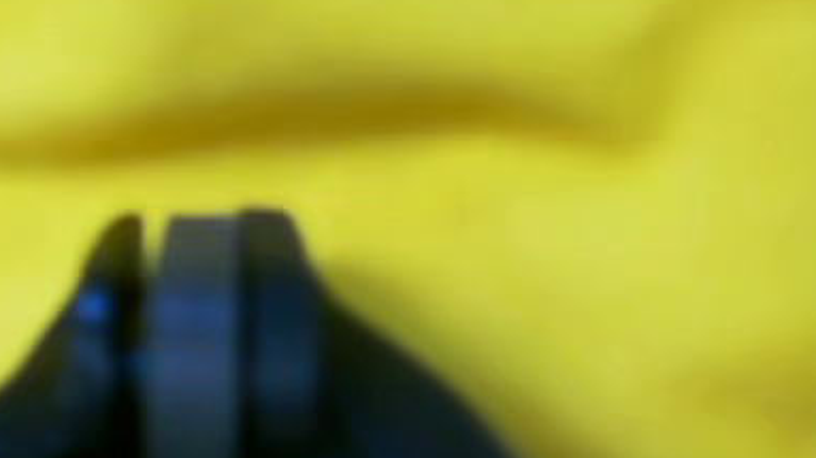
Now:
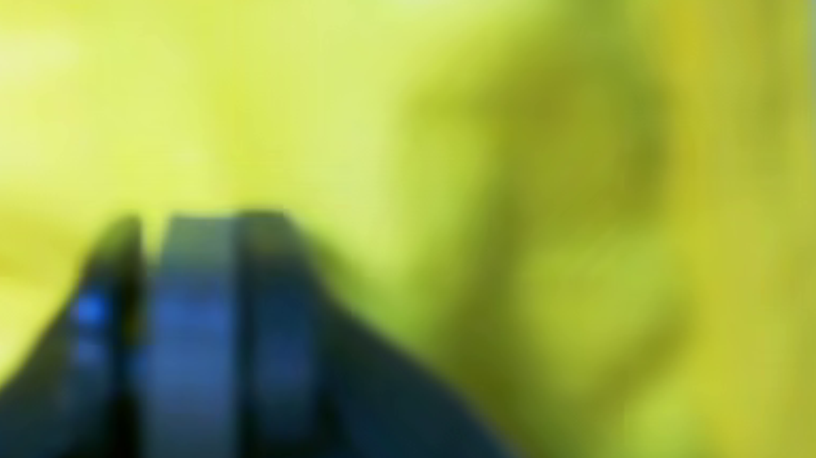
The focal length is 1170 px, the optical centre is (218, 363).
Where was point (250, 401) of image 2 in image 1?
on the gripper
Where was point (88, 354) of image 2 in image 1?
on the gripper
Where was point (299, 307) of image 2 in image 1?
on the gripper
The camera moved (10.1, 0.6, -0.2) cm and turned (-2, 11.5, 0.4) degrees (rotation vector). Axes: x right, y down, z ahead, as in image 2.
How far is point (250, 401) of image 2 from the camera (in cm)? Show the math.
Match in image 1: it moves with the camera, so can't triangulate
Estimated depth: about 8.9 cm
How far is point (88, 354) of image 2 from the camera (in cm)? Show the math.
Match in image 1: it moves with the camera, so can't triangulate
Estimated depth: about 9.3 cm
